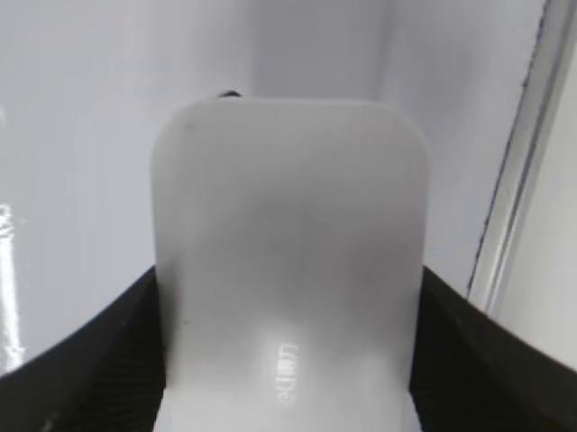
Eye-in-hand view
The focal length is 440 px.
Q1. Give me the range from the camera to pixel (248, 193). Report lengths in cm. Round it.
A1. approx. 10 cm

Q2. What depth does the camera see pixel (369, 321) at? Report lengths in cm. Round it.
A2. approx. 10 cm

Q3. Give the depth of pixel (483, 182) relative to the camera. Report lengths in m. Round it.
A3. approx. 0.23 m

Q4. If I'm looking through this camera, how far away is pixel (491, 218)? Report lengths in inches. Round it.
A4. approx. 9 in

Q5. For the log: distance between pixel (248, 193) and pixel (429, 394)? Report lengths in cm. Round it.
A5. approx. 6 cm

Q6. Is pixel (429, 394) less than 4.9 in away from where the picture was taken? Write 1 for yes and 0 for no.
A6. 1

